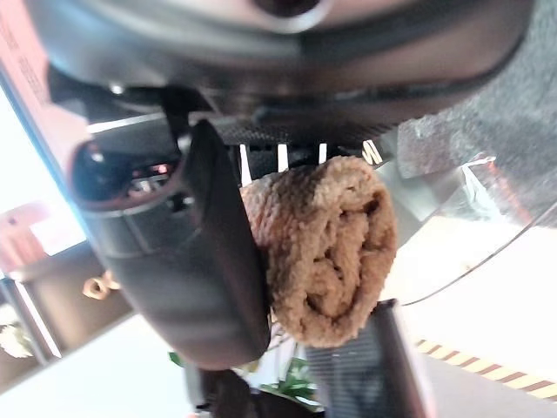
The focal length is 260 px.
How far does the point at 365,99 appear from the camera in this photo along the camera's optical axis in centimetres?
5.4

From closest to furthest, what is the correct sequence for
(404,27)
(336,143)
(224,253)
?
(404,27)
(224,253)
(336,143)

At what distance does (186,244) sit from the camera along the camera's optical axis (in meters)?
0.056

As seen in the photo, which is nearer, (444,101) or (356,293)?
(444,101)

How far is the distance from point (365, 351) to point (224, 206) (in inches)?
5.15

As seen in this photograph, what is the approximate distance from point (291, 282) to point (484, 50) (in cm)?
6.7

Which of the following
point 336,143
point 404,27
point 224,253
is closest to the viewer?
point 404,27

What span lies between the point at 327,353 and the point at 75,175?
15.5cm

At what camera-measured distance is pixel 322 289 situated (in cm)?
8.1

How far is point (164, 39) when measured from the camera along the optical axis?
0.136 ft

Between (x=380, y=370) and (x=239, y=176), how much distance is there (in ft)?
0.427

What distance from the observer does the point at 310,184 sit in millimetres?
83

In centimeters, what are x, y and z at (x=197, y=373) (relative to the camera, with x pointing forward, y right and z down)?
(14.0, -4.3, 8.4)

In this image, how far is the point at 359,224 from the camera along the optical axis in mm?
86

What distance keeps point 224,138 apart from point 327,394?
0.542 ft

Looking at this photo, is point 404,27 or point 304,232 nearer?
point 404,27

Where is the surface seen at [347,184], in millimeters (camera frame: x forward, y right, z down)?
(83, 22, -10)

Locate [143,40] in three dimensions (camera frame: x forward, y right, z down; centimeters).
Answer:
(4.2, -2.1, -2.8)

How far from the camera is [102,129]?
0.051 meters

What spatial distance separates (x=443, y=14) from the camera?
0.137 feet

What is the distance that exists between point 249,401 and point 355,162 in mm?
149

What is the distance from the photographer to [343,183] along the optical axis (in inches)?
3.23
